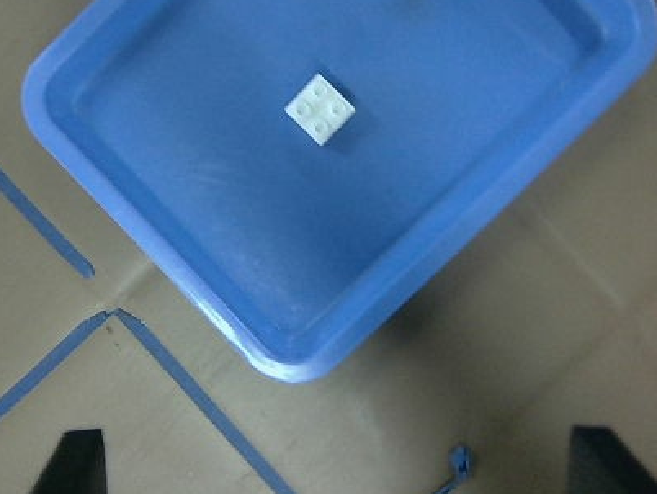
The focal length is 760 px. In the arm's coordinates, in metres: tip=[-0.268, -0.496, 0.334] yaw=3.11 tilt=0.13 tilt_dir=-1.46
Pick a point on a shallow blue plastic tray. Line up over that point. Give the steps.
Shallow blue plastic tray: pixel (479, 46)
Spot straight below the gripper: (315, 258)
Offset right in the image ≈ 0.109 m
Offset up in the image ≈ 0.137 m
Image right, in the arm's axes = (cos(yaw), sin(yaw)) = (cos(3.11), sin(3.11)) = (-1.000, 0.032)
Image up, in the arm's axes = (-sin(yaw), cos(yaw)) = (-0.032, -1.000)
Move = offset right × image right + offset up × image up = 0.109 × (-1.000, 0.032) + 0.137 × (-0.032, -1.000) = (-0.113, -0.134) m
Goal = tip + move = (-0.268, -0.496) + (-0.113, -0.134) = (-0.381, -0.630) m
Distance to move = √((-0.113)² + (-0.134)²) = 0.175 m
Lined up before the move (within 0.02 m)? 0.175 ≥ 0.02, so no
